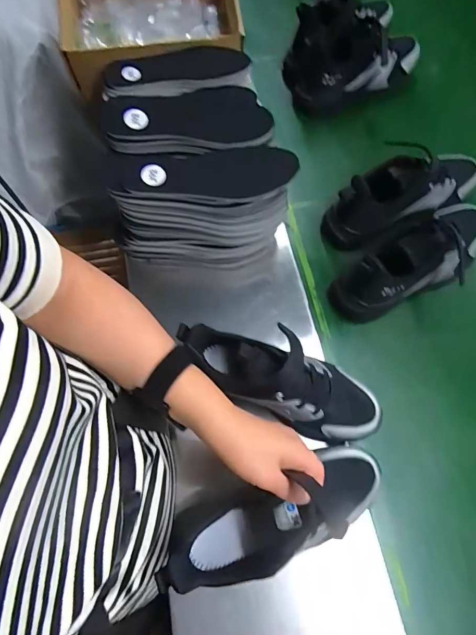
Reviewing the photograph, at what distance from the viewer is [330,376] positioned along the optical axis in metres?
0.429

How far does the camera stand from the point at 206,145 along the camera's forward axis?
46.4 cm

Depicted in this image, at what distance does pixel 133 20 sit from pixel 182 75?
0.169 m

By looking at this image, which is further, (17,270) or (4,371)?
(17,270)

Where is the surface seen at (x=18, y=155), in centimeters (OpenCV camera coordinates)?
(-46.1, -34.0, 79.4)

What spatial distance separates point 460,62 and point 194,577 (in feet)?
2.819

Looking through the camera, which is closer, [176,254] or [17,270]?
[17,270]

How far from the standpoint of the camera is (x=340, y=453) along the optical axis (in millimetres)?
402

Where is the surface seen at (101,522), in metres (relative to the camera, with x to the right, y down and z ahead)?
(-0.095, 0.144, 0.259)

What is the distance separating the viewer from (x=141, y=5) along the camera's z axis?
60.7 cm

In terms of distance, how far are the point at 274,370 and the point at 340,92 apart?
513 millimetres

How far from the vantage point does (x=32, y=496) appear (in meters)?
0.203

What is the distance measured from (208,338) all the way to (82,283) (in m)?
0.154

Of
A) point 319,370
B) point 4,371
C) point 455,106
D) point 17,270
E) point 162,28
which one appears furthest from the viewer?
point 455,106

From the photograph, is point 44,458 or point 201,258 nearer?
point 44,458

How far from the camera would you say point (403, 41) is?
663 mm

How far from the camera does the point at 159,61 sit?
51.8 centimetres

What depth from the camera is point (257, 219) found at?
45.7 centimetres

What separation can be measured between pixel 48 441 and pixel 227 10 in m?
0.714

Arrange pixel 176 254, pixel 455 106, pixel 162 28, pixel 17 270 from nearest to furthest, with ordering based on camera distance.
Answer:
1. pixel 17 270
2. pixel 176 254
3. pixel 162 28
4. pixel 455 106

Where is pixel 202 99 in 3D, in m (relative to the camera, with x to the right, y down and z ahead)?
(-0.049, -0.297, 0.518)

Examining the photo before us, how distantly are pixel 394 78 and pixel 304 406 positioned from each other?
63.4cm

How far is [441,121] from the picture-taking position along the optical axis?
674 millimetres
